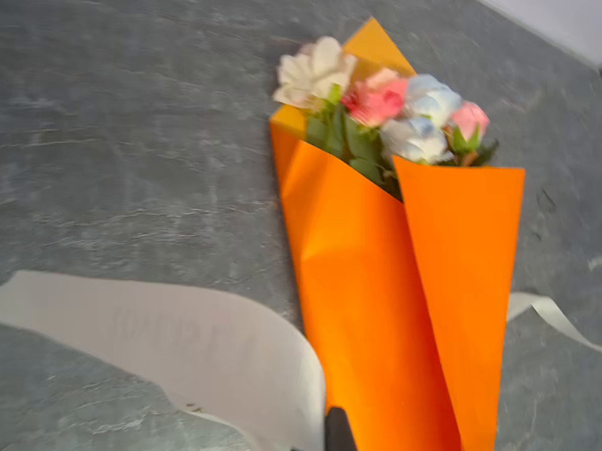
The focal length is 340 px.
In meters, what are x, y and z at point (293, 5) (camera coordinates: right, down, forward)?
(-0.007, -0.232, 0.399)

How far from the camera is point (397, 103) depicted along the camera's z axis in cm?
36.1

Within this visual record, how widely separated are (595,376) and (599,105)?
0.487 metres

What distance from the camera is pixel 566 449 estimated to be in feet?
1.502

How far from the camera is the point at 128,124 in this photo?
0.306m

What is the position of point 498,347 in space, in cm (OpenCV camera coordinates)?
(22.8, 13.2, 38.6)

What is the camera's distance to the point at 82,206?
281 millimetres

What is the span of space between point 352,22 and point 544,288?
444mm

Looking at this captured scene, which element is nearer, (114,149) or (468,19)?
(114,149)

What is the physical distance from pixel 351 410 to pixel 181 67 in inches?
13.26

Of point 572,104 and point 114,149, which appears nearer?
point 114,149

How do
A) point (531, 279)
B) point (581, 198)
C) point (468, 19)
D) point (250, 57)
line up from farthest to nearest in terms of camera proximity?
point (581, 198), point (468, 19), point (531, 279), point (250, 57)

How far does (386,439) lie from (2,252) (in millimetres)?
344

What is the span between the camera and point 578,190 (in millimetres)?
582

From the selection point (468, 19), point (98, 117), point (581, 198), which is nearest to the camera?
point (98, 117)

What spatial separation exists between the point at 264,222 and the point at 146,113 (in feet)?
0.448

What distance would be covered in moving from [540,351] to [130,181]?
1.805ft

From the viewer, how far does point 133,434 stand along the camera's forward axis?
0.877ft

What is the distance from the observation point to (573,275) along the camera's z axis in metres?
0.533

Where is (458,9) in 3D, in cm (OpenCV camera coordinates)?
(24.1, -30.7, 52.4)

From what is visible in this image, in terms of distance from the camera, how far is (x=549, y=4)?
0.575 meters

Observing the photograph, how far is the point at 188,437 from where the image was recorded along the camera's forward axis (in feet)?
0.923
